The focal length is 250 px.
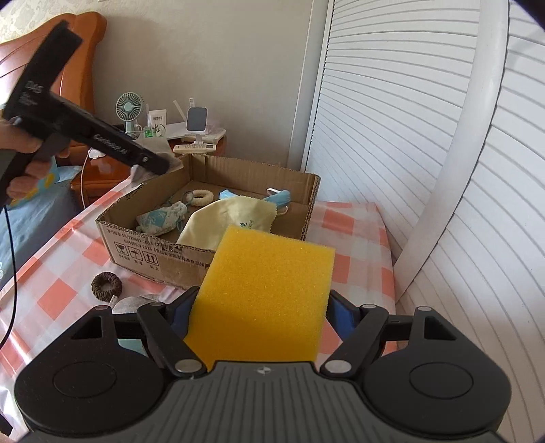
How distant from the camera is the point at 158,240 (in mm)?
257

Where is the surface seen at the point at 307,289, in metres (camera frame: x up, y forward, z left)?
(-0.026, 0.116, -0.020)

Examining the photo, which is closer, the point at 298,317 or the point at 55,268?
the point at 298,317

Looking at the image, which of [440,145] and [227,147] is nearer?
[440,145]

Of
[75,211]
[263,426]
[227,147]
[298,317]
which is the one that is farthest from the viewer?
[227,147]

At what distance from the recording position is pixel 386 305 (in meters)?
0.307

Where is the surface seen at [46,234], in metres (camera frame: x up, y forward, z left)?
(-0.002, 0.511, 0.609)

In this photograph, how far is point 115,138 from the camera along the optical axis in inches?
6.45

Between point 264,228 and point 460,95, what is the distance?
1.159ft

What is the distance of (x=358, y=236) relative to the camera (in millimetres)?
418

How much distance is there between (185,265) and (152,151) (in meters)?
0.126

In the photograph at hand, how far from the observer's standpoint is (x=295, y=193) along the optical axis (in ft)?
1.494

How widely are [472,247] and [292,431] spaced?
0.996 ft

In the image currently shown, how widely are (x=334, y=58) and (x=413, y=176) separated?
1.852 ft

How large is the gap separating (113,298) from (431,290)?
41.7 cm

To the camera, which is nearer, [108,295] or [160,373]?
[160,373]

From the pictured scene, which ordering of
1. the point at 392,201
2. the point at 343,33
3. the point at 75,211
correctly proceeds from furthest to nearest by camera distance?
1. the point at 75,211
2. the point at 343,33
3. the point at 392,201

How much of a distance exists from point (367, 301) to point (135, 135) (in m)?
0.857

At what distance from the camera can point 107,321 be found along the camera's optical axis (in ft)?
0.235

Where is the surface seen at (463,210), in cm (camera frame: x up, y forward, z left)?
(2.9, 24.0, -24.2)

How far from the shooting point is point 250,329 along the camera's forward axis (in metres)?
0.107

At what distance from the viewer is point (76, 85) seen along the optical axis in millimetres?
579

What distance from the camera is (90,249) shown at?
335mm
